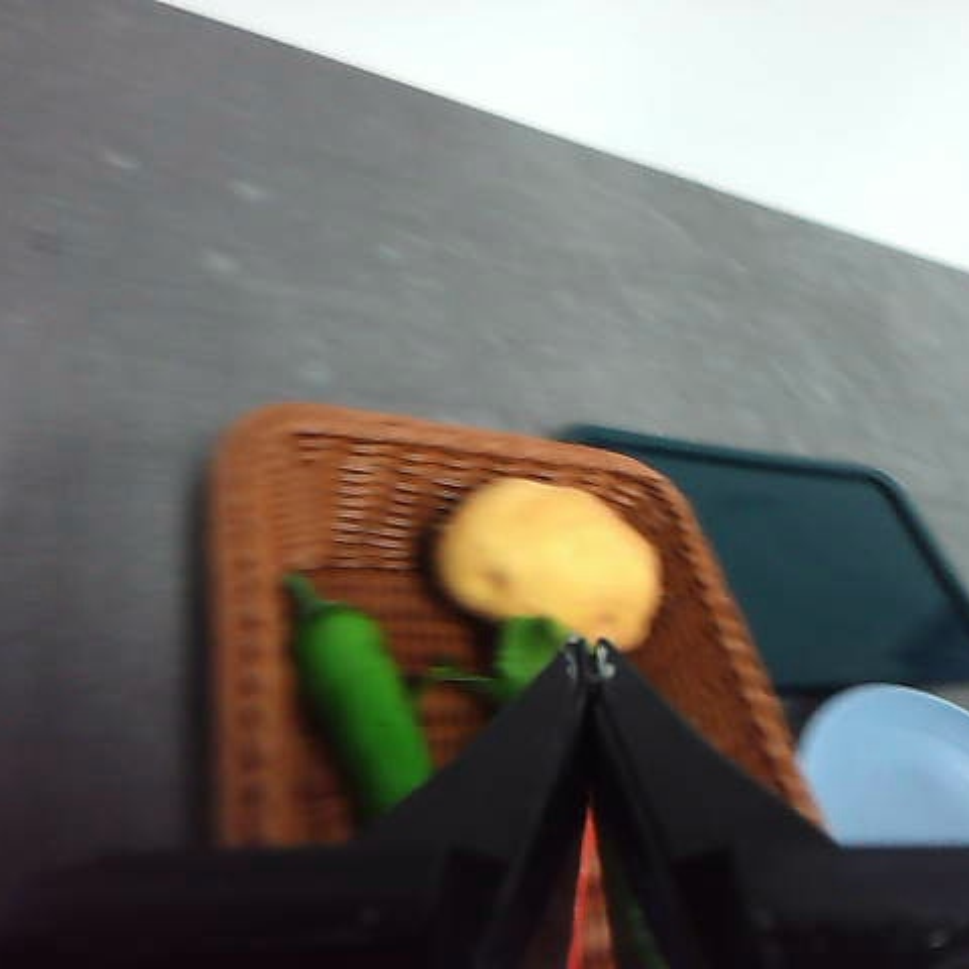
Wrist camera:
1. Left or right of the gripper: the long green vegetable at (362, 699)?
Left
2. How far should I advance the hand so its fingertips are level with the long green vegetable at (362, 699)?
14.4 cm
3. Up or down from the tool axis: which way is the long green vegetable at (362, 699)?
Down
